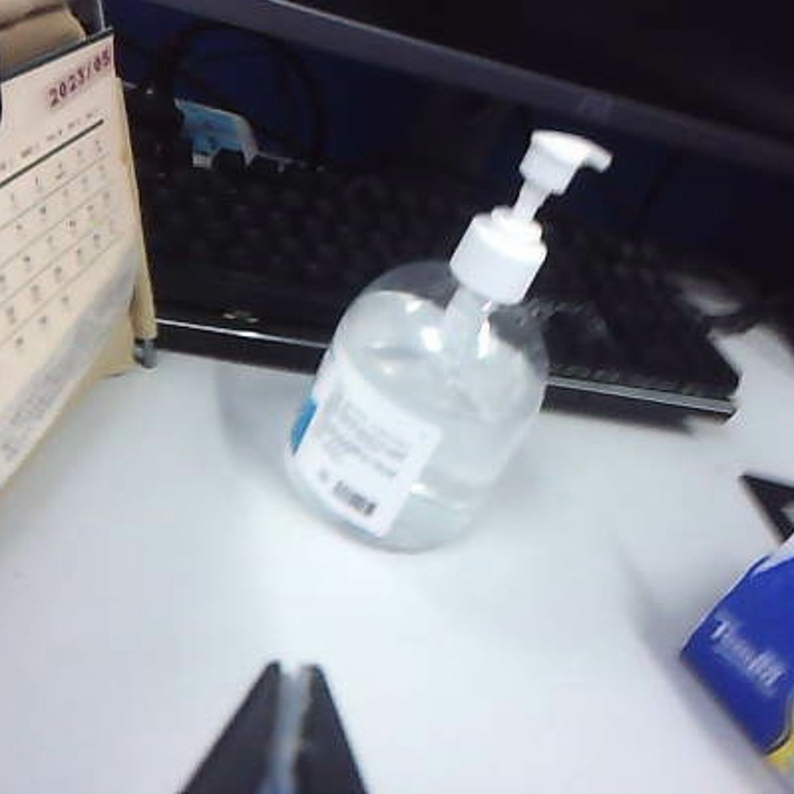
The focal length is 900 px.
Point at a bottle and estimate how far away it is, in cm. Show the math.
Pixel: (428, 387)
Edges: (356, 533), (557, 131)
Span in pixels = sqrt((557 - 356)^2 + (533 - 131)^2) = 449 px
Real span: about 16.8 cm
Depth = focal length * real span / span in pixels = 900 * 16.8 / 449 = 33.7 cm
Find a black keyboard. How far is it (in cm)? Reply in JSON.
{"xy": [265, 247], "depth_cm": 43.8}
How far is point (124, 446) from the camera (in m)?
0.345
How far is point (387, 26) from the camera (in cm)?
42.5
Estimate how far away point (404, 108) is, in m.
0.594
